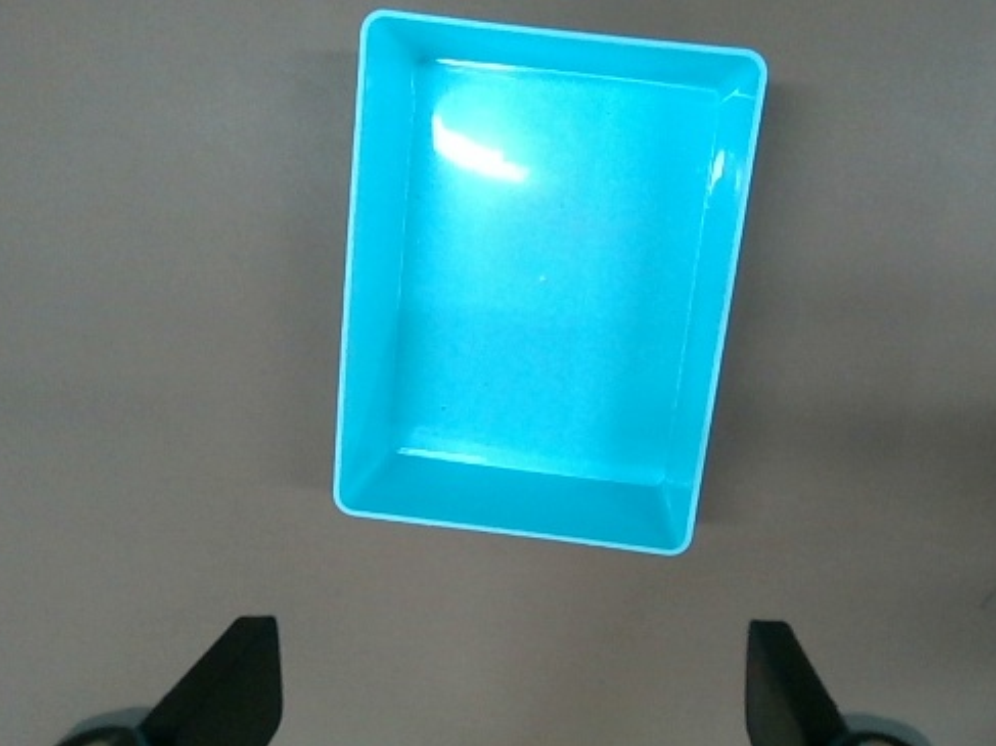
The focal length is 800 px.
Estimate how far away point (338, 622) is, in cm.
66.2
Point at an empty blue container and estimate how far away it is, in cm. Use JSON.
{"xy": [547, 274], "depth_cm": 59.2}
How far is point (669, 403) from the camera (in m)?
0.610
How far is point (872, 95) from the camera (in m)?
0.557
